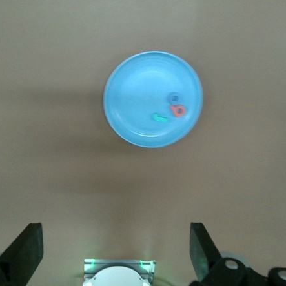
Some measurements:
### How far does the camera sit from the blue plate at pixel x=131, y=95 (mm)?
515 mm

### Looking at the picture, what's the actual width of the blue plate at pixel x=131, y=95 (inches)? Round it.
8 in

